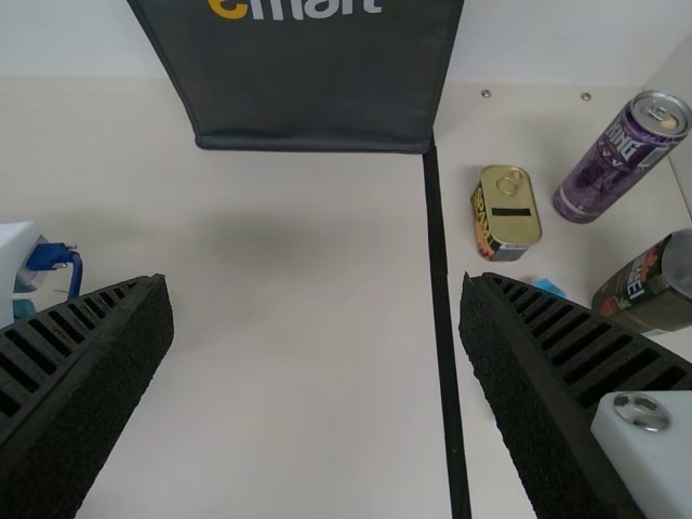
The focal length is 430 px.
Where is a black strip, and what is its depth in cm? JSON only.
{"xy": [434, 197], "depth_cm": 51.8}
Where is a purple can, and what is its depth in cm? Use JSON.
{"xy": [654, 121], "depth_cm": 37.8}
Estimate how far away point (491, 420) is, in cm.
41.1
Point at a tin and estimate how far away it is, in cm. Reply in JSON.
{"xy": [503, 202], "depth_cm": 46.2}
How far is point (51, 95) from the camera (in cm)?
57.8
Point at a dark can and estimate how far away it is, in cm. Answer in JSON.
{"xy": [647, 297], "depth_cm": 37.0}
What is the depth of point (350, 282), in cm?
46.8
